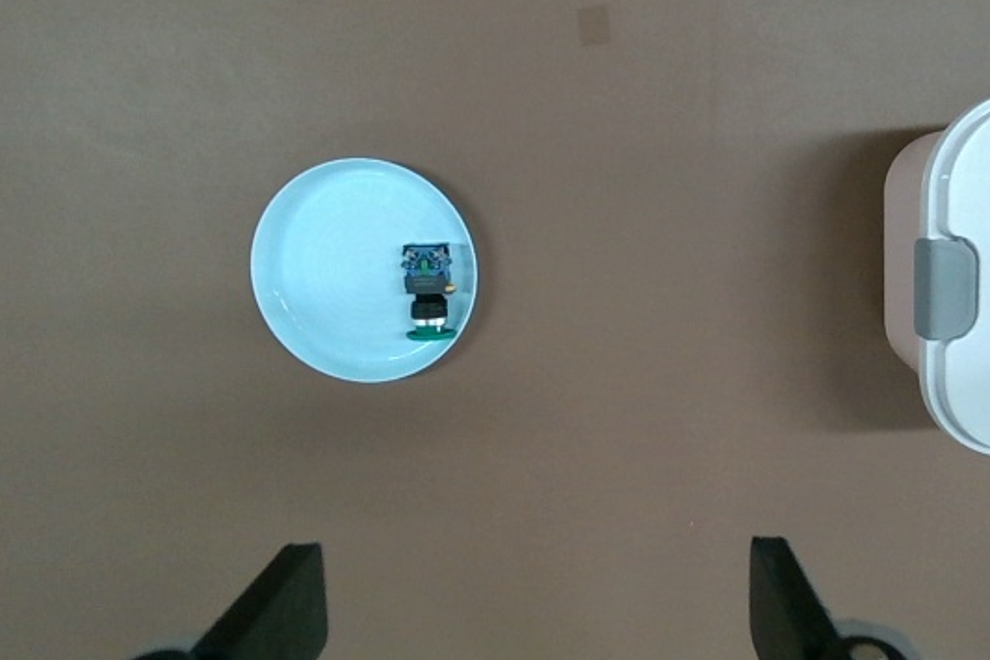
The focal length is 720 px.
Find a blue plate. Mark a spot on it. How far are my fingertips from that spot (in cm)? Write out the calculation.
Where the fingertips would meet: pixel (542, 551), depth ~ 16.4 cm
Blue plate: pixel (327, 276), depth ~ 60.1 cm
Forward = object depth - fingertip depth = 60.1 - 16.4 = 43.7 cm
Right of the fingertips ~ -20.7 cm
Down from the fingertips ~ -6.5 cm
Distance = sqrt(forward**2 + right**2 + down**2) = sqrt(43.7**2 + (-20.7)**2 + (-6.5)**2) = 48.8 cm
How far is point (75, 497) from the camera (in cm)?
63.8
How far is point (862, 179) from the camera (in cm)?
58.9
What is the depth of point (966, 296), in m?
0.449
